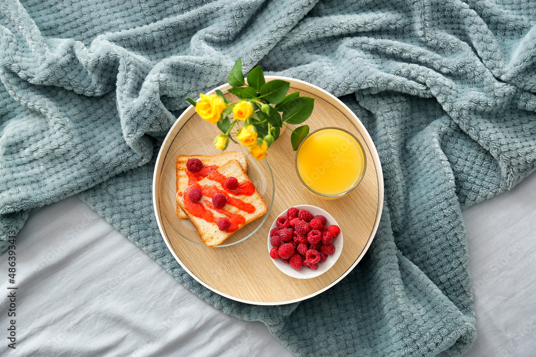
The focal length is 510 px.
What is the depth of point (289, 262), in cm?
72.5
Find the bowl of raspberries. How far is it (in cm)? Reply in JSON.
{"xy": [304, 241], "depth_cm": 71.5}
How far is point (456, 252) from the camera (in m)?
0.817
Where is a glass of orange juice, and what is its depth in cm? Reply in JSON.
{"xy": [330, 162], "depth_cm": 72.3}
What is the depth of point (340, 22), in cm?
85.1
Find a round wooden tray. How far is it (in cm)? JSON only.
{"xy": [252, 252], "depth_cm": 76.4}
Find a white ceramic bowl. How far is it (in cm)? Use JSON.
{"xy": [321, 265], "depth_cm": 72.1}
